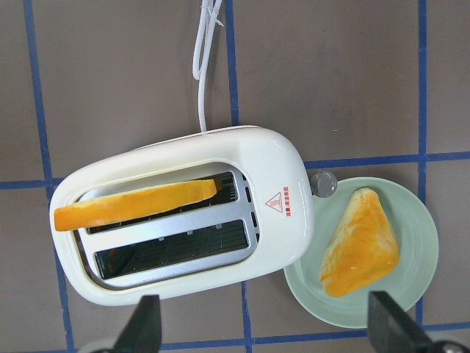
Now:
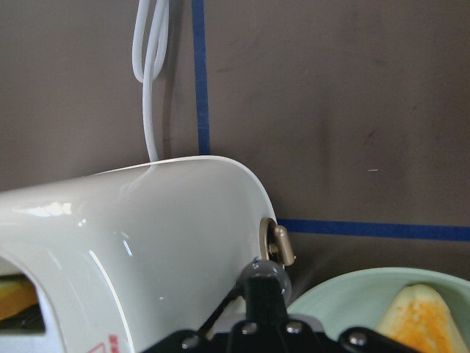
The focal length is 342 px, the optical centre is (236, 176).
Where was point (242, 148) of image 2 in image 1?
[261, 121]
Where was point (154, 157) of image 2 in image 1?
[204, 129]
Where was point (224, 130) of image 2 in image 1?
[248, 110]
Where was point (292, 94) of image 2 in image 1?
[290, 88]
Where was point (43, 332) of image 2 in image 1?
[235, 199]
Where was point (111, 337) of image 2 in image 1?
[284, 188]
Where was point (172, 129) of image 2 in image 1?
[213, 110]
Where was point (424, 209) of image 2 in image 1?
[361, 149]
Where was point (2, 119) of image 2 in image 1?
[57, 105]
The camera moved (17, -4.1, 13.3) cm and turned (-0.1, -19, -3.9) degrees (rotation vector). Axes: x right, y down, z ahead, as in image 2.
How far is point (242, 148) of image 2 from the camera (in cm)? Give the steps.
Same point in image 1: (261, 121)
Lens distortion: small
Without the rotation = (261, 121) rotated by (0.1, 19, 3.9) degrees = (387, 122)
Disparity in x = 387 - 242 = 145 px
Pixels from centre = 387 - 236 = 151 px
Depth = (focal length * move right - pixels from centre * move ahead) / disparity = (342 * 17 - 151 * 13.3) / 145 = (5814 - 2008.3) / 145 = 3805.7 / 145 = 26.2 cm
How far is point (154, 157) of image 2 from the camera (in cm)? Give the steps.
Same point in image 1: (204, 129)
Lens distortion: small
Without the rotation = (204, 129) rotated by (0.1, 19, 3.9) degrees = (322, 129)
Disparity in x = 322 - 154 = 168 px
Pixels from centre = 322 - 236 = 86 px
Depth = (focal length * move right - pixels from centre * move ahead) / disparity = (342 * 17 - 86 * 13.3) / 168 = (5814 - 1143.8) / 168 = 4670.2 / 168 = 27.8 cm
